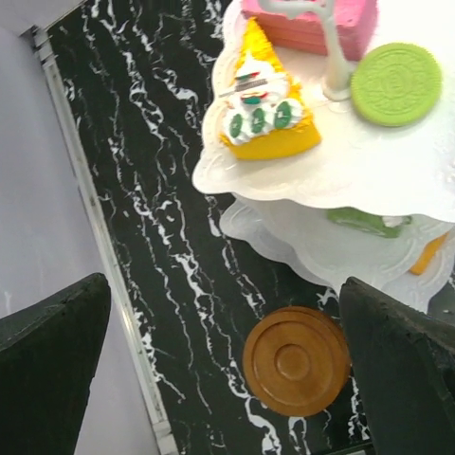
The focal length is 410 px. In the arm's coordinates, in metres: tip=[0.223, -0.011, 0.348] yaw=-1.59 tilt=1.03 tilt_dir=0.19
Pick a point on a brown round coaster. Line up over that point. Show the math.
Brown round coaster: at (297, 353)
Where the gripper would land: (325, 279)
Offset right in the image ≈ -0.028 m
Offset up in the image ≈ -0.080 m
Image right, in the arm's axes = (cos(yaw), sin(yaw)) = (cos(-1.59), sin(-1.59)) = (-0.019, -1.000)
Image up, in the arm's axes = (-sin(yaw), cos(yaw)) = (1.000, -0.019)
Move = offset right · image right + offset up · image up = -0.028 · (-0.019, -1.000) + (-0.080) · (1.000, -0.019) = (-0.079, 0.030) m
Goal = tip + move = (0.223, -0.011) + (-0.079, 0.030) = (0.144, 0.019) m
Distance to move = √((-0.079)² + 0.030²) = 0.085 m
Lined up before the move (within 0.02 m)? 0.085 ≥ 0.02, so no
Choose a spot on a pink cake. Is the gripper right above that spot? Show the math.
Pink cake: at (297, 33)
Where the gripper would land: (325, 279)
Offset right in the image ≈ 0.019 m (as if seen from straight overhead; perspective puts the point's pixel left of the landing spot)
Offset up in the image ≈ 0.129 m
Image right, in the arm's axes = (cos(yaw), sin(yaw)) = (cos(-1.59), sin(-1.59)) = (-0.019, -1.000)
Image up, in the arm's axes = (-sin(yaw), cos(yaw)) = (1.000, -0.019)
Move = offset right · image right + offset up · image up = 0.019 · (-0.019, -1.000) + 0.129 · (1.000, -0.019) = (0.129, -0.021) m
Goal = tip + move = (0.223, -0.011) + (0.129, -0.021) = (0.352, -0.032) m
Distance to move = √(0.129² + (-0.021)²) = 0.131 m
Lined up (within 0.02 m)? 0.131 ≥ 0.02, so no
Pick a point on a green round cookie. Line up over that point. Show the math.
Green round cookie: at (397, 73)
Where the gripper would land: (325, 279)
Offset right in the image ≈ 0.068 m
Offset up in the image ≈ 0.102 m
Image right, in the arm's axes = (cos(yaw), sin(yaw)) = (cos(-1.59), sin(-1.59)) = (-0.019, -1.000)
Image up, in the arm's axes = (-sin(yaw), cos(yaw)) = (1.000, -0.019)
Move = offset right · image right + offset up · image up = 0.068 · (-0.019, -1.000) + 0.102 · (1.000, -0.019) = (0.101, -0.070) m
Goal = tip + move = (0.223, -0.011) + (0.101, -0.070) = (0.324, -0.081) m
Distance to move = √(0.101² + (-0.070)²) = 0.123 m
Lined up before the move (within 0.02 m)? 0.123 ≥ 0.02, so no
